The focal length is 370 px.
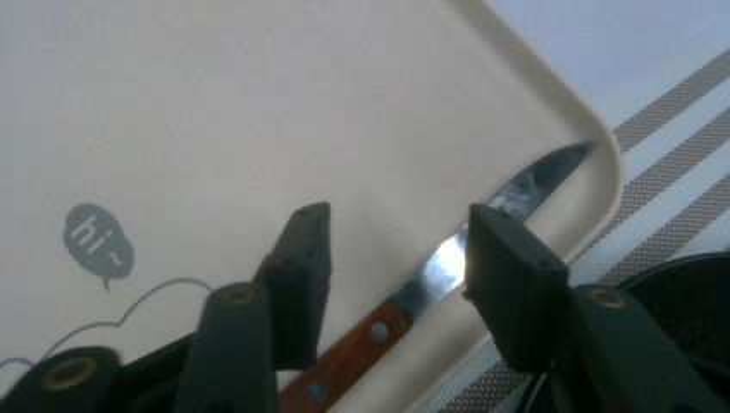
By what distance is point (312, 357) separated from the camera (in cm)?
7.7

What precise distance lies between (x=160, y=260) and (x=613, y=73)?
8.27 inches

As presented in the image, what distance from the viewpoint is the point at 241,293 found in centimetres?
7.0

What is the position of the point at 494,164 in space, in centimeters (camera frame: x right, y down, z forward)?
(5.4, -1.8, 15.4)

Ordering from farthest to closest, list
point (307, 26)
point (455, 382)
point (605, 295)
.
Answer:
point (307, 26)
point (455, 382)
point (605, 295)

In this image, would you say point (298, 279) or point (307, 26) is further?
point (307, 26)

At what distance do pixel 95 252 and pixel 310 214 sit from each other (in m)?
0.089

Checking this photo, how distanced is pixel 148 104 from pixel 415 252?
0.391ft

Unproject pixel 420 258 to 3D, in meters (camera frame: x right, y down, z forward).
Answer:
(0.022, 0.020, 0.143)

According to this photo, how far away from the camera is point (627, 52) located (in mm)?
176

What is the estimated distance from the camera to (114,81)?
0.146 meters

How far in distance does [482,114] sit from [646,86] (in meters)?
0.084

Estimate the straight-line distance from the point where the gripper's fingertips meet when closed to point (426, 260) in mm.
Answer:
32

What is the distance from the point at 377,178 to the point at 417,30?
71 millimetres

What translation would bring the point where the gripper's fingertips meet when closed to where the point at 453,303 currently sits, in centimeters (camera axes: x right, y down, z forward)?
(2.5, 2.8, 2.7)

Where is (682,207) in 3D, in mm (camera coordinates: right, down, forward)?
(138, 0, 160)

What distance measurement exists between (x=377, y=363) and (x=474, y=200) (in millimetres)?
73

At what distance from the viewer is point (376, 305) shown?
0.137m

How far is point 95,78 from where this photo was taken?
0.146 metres

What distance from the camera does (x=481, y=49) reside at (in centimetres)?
16.6

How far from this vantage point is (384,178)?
0.488ft

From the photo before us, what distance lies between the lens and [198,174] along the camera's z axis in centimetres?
14.2

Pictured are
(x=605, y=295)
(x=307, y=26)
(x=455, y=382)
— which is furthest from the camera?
(x=307, y=26)

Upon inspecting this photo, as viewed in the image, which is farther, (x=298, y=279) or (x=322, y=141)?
(x=322, y=141)

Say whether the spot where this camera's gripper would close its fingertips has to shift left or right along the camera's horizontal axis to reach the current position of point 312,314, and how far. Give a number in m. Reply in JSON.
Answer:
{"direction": "left", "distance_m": 0.020}

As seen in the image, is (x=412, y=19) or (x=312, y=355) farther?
(x=412, y=19)

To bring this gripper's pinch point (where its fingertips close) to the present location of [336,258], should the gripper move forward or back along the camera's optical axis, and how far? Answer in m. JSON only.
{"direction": "forward", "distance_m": 0.027}
